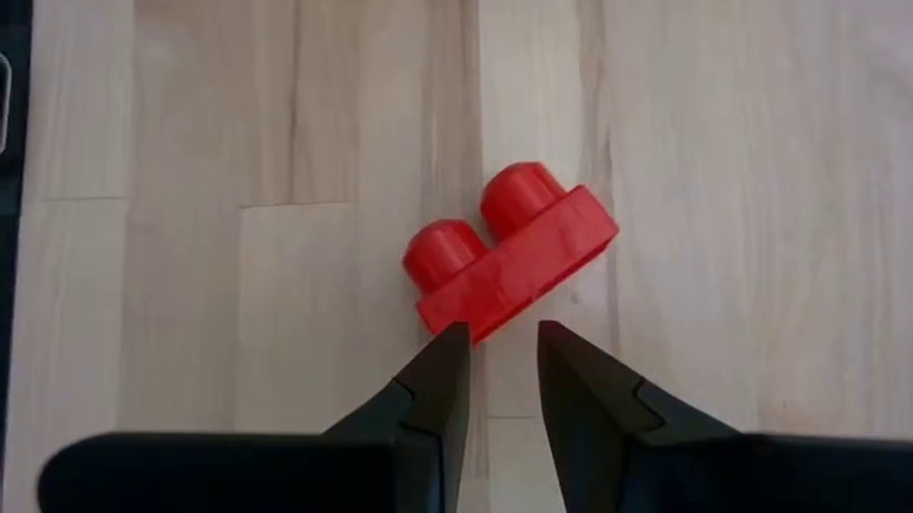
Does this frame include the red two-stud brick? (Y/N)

Y

